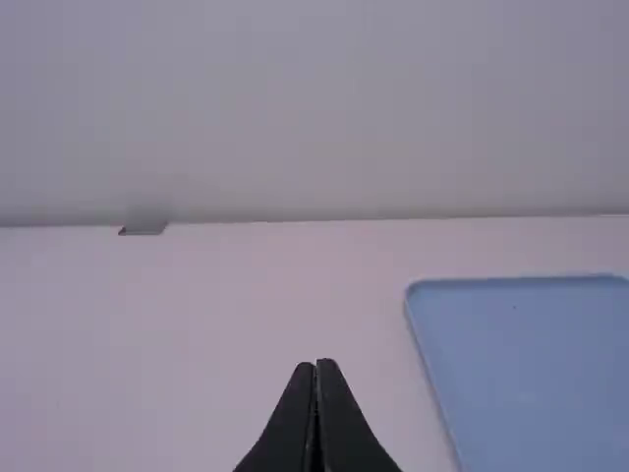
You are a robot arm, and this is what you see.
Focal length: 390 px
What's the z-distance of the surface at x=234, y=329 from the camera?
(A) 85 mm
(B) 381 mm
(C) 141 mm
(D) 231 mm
(B)
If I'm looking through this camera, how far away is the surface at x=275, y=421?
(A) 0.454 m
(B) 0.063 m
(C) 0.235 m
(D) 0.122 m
(B)
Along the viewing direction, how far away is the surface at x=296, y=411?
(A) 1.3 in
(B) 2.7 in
(B)
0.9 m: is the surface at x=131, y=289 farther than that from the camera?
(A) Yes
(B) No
(B)
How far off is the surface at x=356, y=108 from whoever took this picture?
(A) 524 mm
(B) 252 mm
(A)
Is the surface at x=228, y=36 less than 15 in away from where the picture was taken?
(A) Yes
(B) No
(B)
